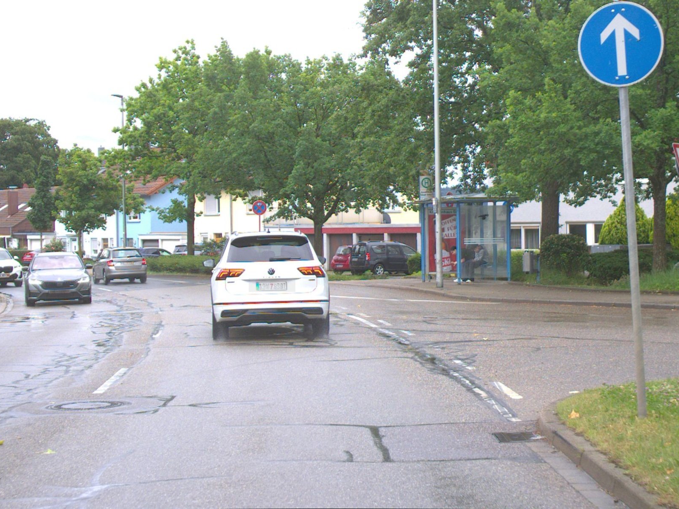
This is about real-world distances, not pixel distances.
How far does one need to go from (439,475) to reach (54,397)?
22.1 ft

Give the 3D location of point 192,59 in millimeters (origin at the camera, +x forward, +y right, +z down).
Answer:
(70019, -7065, -9328)

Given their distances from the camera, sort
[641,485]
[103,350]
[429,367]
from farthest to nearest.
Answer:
[103,350], [429,367], [641,485]

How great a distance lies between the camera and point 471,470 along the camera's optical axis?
930 centimetres

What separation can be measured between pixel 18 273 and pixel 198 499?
175 feet

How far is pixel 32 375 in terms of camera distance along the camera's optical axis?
677 inches

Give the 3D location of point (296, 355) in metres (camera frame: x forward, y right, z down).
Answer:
(19.07, -0.56, 1.32)

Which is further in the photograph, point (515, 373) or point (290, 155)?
point (290, 155)

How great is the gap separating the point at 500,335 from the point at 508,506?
13849 millimetres

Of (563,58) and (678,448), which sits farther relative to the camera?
(563,58)

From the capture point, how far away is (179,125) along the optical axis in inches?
2525

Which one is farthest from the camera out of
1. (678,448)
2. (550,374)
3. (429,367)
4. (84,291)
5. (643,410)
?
(84,291)

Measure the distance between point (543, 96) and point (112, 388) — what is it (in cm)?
1988

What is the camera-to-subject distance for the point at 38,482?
360 inches

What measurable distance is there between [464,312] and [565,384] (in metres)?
14.0

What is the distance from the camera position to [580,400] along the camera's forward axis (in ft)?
39.9

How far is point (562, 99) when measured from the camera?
97.4 ft

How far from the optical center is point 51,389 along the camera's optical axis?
15.3 metres

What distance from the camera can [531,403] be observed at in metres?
13.0

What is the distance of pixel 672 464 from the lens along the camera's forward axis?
830 cm

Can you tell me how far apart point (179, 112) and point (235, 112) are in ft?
23.7

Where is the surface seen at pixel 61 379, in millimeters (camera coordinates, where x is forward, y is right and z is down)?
(16460, -3148, 1405)

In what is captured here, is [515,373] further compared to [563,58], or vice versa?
[563,58]
